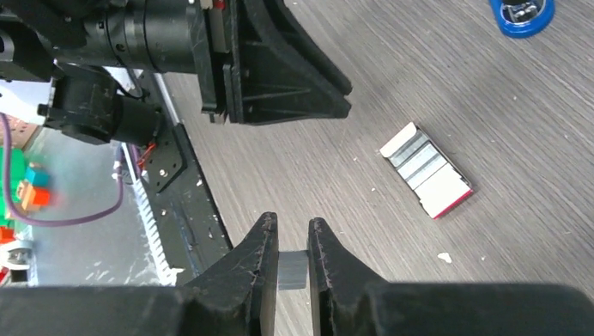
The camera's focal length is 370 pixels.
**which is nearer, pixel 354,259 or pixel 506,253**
pixel 354,259

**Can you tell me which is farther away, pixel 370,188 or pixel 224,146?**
pixel 224,146

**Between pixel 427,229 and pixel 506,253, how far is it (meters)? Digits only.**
0.058

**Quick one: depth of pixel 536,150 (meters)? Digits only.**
0.261

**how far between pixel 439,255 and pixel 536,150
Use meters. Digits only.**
0.103

